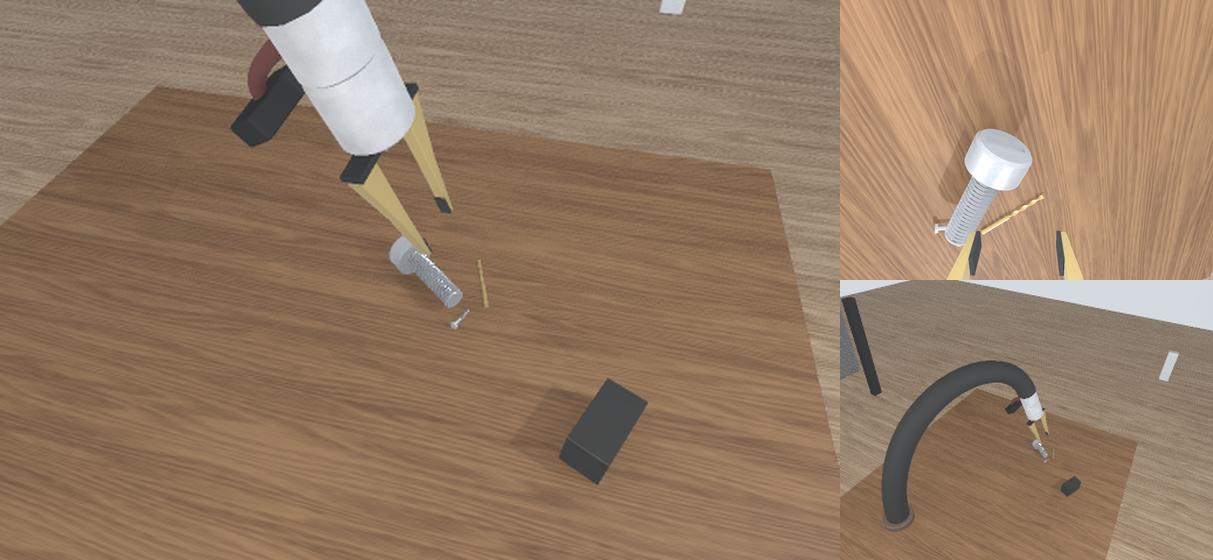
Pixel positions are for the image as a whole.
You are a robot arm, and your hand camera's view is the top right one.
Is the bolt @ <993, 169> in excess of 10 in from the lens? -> No
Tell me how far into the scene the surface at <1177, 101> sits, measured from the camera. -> About 8.1 in from the camera.
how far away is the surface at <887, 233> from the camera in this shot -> 8.1 in, roughly.
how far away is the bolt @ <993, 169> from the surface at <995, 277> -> Roughly 6.9 in in a straight line.
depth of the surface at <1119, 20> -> That's 6.3 in.
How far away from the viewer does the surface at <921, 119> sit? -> Looks like 6.4 in.
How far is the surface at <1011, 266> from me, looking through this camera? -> Approximately 10.6 in.
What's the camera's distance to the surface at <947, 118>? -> 6.5 in from the camera.
